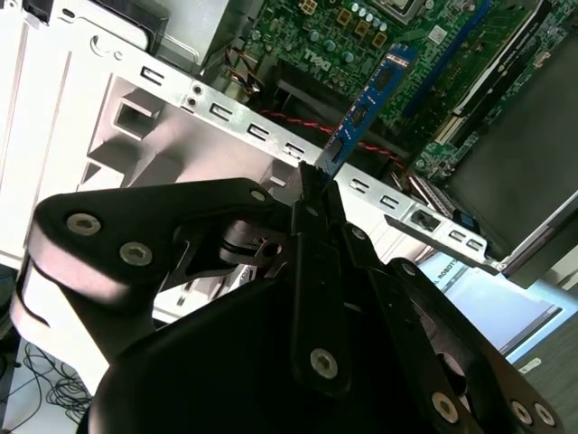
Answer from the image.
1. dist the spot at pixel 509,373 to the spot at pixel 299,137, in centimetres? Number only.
14.1
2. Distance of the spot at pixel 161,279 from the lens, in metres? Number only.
0.073
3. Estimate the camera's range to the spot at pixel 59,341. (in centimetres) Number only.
7.7
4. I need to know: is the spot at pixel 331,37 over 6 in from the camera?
Yes
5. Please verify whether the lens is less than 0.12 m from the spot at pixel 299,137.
No
